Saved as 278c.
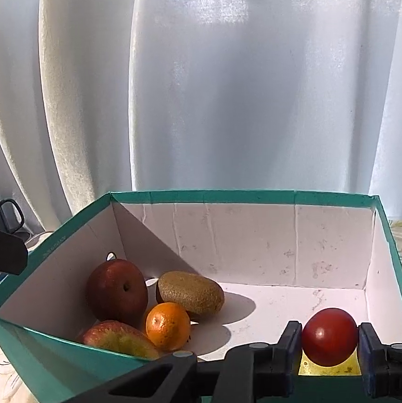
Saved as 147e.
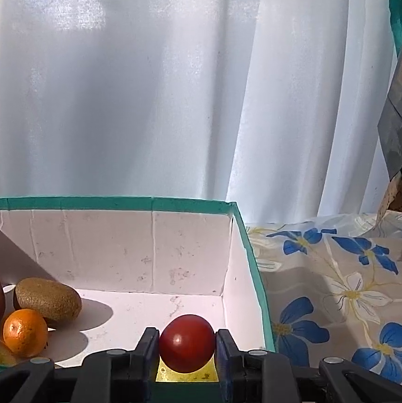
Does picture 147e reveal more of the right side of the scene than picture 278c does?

yes

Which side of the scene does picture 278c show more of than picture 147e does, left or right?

left

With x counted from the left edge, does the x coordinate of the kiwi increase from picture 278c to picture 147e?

no

